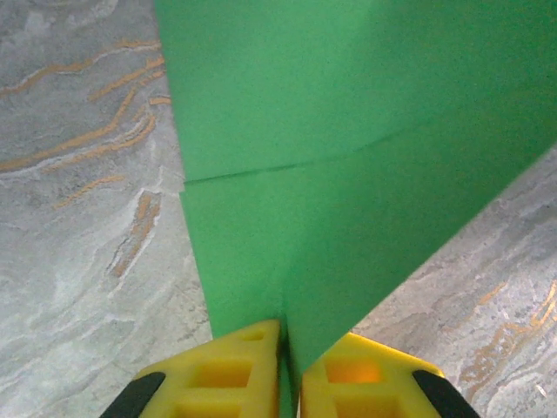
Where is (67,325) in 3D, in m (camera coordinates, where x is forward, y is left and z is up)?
(0.087, 0.056, -0.030)

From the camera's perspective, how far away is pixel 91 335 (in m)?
0.089

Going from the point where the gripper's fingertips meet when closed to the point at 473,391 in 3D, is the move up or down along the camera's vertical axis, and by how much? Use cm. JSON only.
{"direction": "down", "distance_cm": 2.8}

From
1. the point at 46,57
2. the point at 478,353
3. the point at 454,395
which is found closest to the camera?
the point at 454,395

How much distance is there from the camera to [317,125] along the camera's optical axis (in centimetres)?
9.9

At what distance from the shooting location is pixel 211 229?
94mm

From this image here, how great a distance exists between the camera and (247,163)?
0.095 meters

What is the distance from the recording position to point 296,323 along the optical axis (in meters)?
0.082

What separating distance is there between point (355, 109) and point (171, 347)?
86mm

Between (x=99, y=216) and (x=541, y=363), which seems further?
(x=541, y=363)

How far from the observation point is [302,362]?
7.0cm

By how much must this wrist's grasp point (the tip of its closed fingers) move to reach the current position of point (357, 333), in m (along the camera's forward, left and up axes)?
(0.013, -0.022, -0.003)

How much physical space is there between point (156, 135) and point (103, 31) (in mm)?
29

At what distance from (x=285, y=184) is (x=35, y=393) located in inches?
3.33

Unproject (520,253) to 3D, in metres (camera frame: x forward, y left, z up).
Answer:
(0.118, -0.083, -0.016)

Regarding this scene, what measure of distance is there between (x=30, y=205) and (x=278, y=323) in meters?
0.069

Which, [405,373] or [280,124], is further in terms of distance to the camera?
[280,124]

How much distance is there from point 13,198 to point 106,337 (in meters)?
0.042

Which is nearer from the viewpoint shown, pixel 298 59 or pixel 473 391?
pixel 298 59

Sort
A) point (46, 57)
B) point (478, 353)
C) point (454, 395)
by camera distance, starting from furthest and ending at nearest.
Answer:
1. point (478, 353)
2. point (46, 57)
3. point (454, 395)

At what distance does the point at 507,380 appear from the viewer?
120 millimetres

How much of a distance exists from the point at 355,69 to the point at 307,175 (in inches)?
1.39

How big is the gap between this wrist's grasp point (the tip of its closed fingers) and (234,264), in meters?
0.025

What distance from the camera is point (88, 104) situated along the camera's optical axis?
86mm

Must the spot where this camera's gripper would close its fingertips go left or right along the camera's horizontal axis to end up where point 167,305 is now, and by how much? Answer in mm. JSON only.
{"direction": "left", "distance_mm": 33}

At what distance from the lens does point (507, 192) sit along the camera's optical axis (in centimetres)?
11.6

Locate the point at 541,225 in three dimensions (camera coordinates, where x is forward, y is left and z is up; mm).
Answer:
(120, -92, -6)
